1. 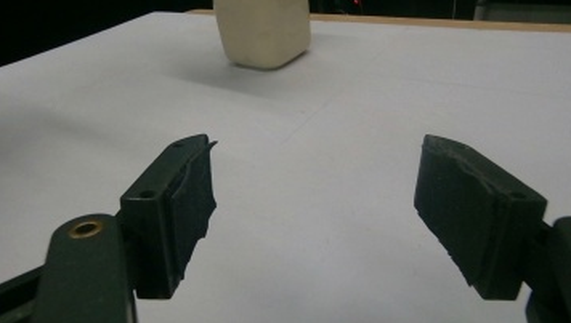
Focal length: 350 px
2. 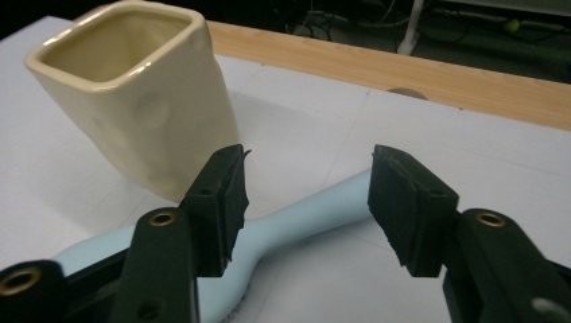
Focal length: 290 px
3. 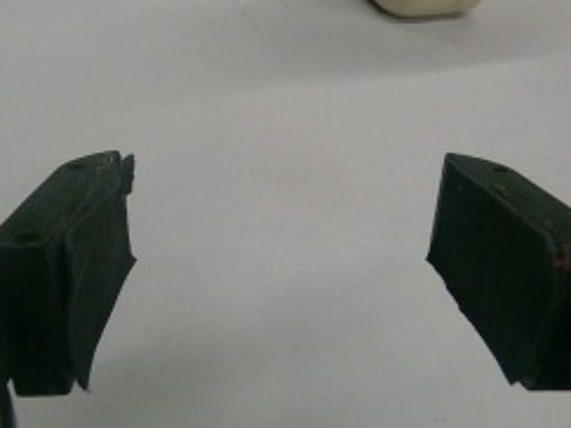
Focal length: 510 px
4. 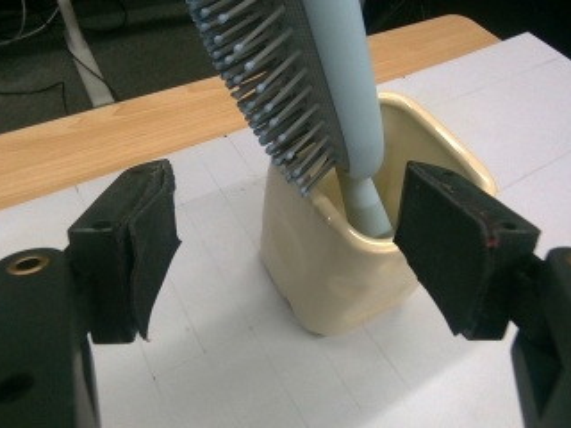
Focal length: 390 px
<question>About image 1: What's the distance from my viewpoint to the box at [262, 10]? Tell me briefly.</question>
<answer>Maybe 32.1 centimetres.</answer>
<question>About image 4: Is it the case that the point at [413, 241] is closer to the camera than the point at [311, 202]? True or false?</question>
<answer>True.</answer>
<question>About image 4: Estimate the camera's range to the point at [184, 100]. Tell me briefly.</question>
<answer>Its depth is about 36.3 centimetres.</answer>
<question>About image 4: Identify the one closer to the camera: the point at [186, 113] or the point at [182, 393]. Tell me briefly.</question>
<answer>The point at [182, 393] is closer to the camera.</answer>
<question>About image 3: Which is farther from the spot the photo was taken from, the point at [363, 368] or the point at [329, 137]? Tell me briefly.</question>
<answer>I think the point at [329, 137].</answer>
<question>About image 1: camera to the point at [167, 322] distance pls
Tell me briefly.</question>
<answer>Somewhere near 15.5 centimetres.</answer>
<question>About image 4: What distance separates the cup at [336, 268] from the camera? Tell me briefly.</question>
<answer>I'd say 16.1 centimetres.</answer>
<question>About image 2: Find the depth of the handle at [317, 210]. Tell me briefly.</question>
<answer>It's about 17.2 centimetres away.</answer>
